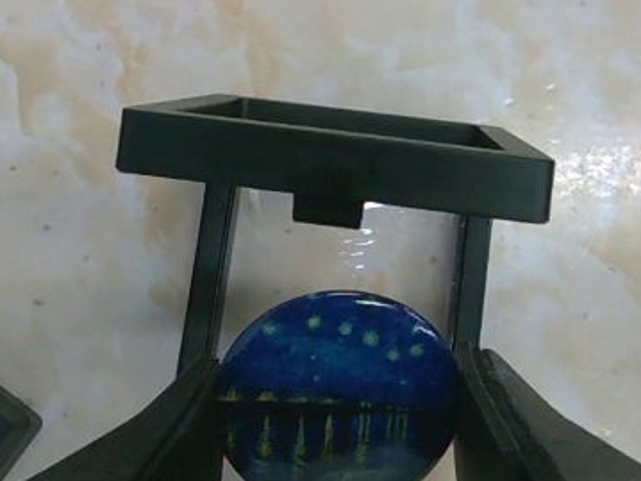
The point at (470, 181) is 3 inches above the work surface.
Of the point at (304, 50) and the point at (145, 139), the point at (145, 139) is higher.
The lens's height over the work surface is 8 inches.
